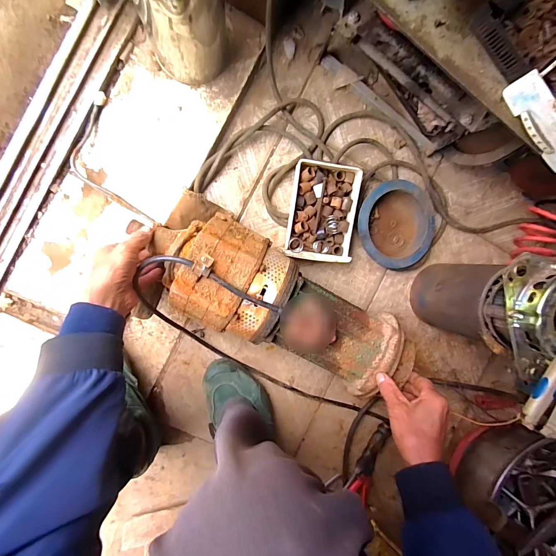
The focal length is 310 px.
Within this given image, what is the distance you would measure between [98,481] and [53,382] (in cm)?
9.7

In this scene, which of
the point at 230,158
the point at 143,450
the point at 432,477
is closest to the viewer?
the point at 432,477

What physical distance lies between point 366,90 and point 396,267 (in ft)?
1.10

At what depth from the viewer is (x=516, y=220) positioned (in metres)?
0.63

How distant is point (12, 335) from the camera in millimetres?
523

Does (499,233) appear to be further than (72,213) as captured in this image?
Yes

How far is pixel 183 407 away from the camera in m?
0.57

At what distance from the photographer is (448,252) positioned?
630 millimetres

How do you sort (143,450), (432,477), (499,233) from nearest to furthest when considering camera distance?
(432,477) → (143,450) → (499,233)

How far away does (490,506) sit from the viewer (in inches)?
19.59

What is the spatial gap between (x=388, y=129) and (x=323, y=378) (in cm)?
50.4

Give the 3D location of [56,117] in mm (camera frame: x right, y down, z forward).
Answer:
(-361, -262, 500)

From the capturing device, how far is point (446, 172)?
0.62m

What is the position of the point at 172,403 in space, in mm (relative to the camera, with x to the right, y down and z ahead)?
(-196, 233, 570)

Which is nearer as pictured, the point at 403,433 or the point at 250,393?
the point at 403,433

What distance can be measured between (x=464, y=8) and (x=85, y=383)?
603mm

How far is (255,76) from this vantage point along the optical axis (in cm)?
55.5

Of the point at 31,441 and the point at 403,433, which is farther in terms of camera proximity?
the point at 403,433

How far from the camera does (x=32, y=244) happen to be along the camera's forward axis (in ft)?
1.67

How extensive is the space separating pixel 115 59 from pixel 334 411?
0.75m

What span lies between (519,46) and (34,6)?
0.70m

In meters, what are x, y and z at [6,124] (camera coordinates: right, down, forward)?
(-0.444, -0.250, 0.502)

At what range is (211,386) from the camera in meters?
0.53
